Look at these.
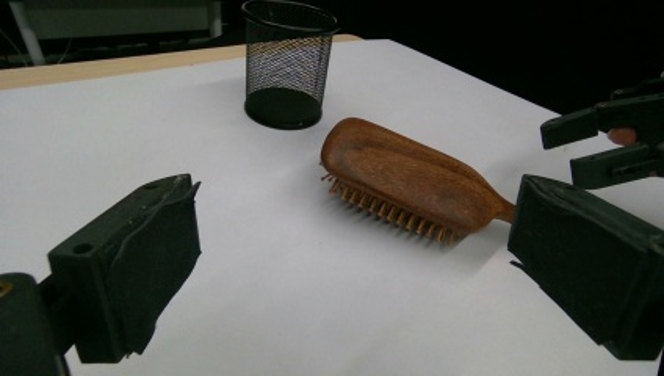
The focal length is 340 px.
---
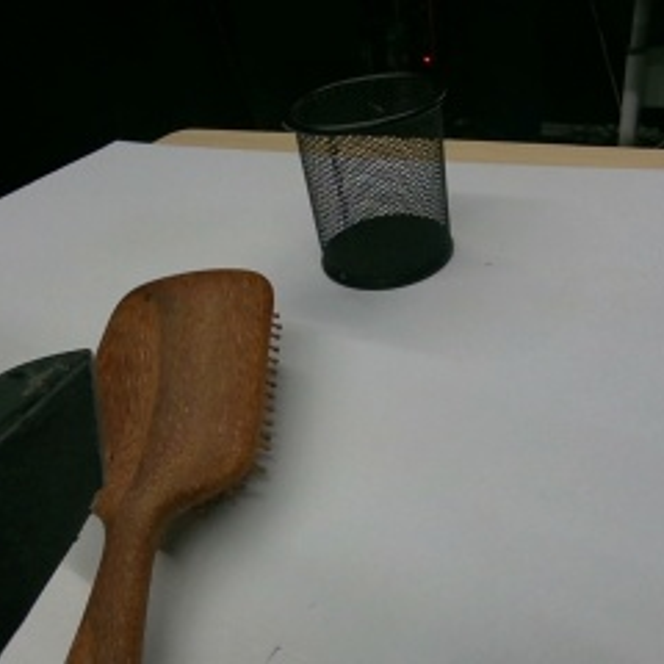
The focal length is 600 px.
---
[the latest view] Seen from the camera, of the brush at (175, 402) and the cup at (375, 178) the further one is the cup.
